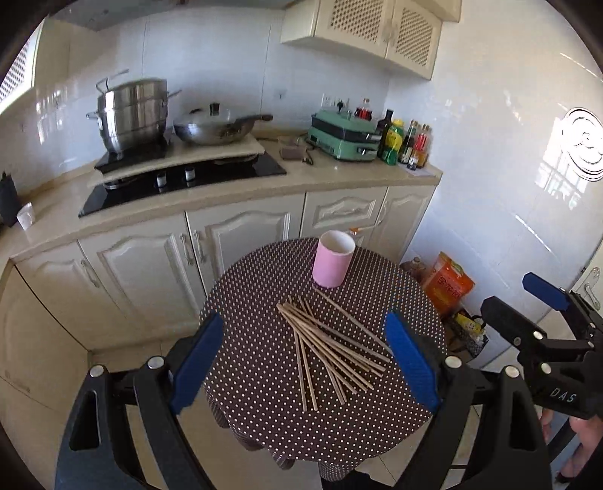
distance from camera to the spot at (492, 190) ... 786mm
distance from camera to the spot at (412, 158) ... 1021mm
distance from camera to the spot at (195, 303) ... 868mm
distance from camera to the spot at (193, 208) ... 604mm
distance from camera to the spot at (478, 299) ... 960mm
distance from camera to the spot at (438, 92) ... 859mm
